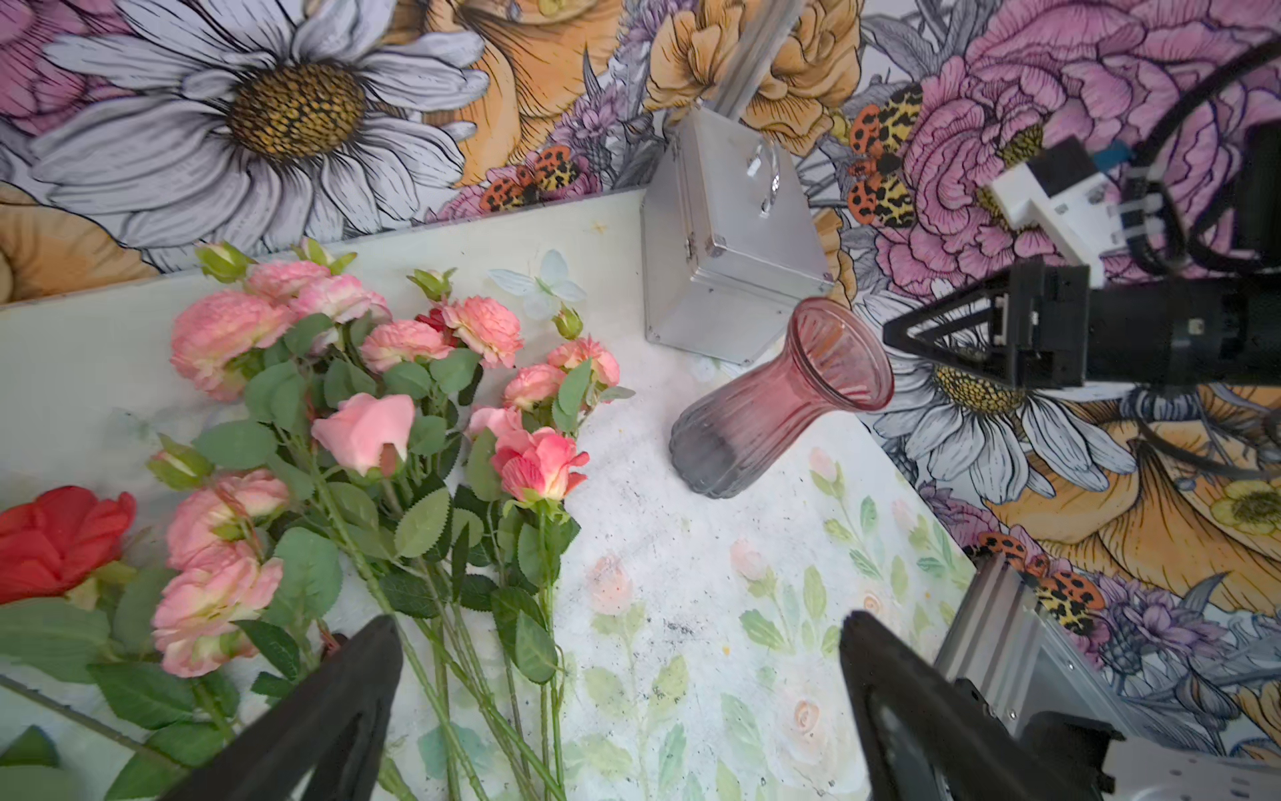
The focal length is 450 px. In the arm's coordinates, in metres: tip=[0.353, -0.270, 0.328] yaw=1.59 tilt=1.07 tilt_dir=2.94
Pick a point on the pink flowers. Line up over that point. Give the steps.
Pink flowers: at (361, 431)
Where the gripper would land: (478, 674)
Gap right in the picture ≈ -0.106 m
Gap up in the picture ≈ 0.131 m
Picture right, in the arm's axes = (cos(yaw), sin(yaw)) = (cos(1.59), sin(1.59)) = (-0.019, 1.000)
Picture up, in the arm's axes = (-sin(yaw), cos(yaw)) = (-1.000, -0.019)
Move = gap right × picture right + gap up × picture up = -0.106 × (-0.019, 1.000) + 0.131 × (-1.000, -0.019) = (-0.129, -0.108) m
New position = tip + move = (0.353, -0.270) + (-0.129, -0.108) = (0.224, -0.378) m
Length of the move = √((-0.129)² + (-0.108)²) = 0.168 m
Lined up to begin with (within 0.02 m)? 0.168 ≥ 0.02, so no
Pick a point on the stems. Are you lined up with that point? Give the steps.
Stems: at (483, 698)
Where the gripper would land: (478, 674)
Gap right in the picture ≈ 0.005 m
Gap up in the picture ≈ -0.013 m
Picture right, in the arm's axes = (cos(yaw), sin(yaw)) = (cos(1.59), sin(1.59)) = (-0.019, 1.000)
Picture up, in the arm's axes = (-sin(yaw), cos(yaw)) = (-1.000, -0.019)
Move = gap right × picture right + gap up × picture up = 0.005 × (-0.019, 1.000) + (-0.013) × (-1.000, -0.019) = (0.013, 0.005) m
New position = tip + move = (0.353, -0.270) + (0.013, 0.005) = (0.366, -0.265) m
Length of the move = √(0.013² + 0.005²) = 0.014 m
Lined up (within 0.02 m)? 0.014 < 0.02, so yes
